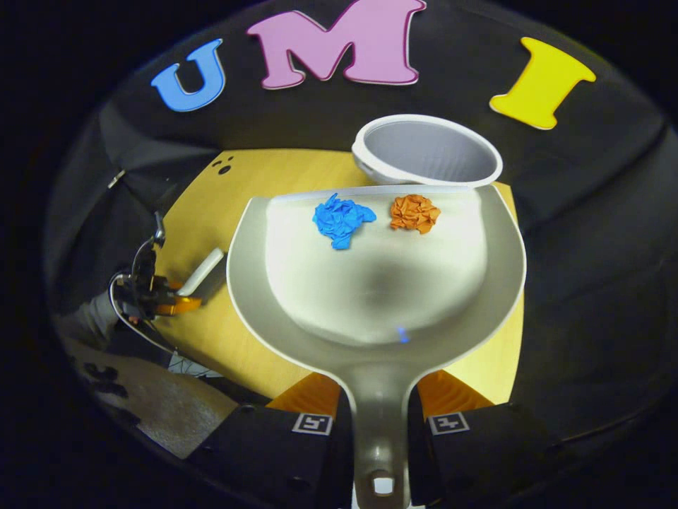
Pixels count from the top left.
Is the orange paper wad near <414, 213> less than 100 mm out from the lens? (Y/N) N.
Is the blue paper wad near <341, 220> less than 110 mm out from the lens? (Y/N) N.
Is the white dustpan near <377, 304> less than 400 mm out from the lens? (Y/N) Y.
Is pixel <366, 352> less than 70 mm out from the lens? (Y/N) N.
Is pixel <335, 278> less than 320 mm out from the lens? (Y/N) Y.
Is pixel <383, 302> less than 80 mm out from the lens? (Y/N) N.
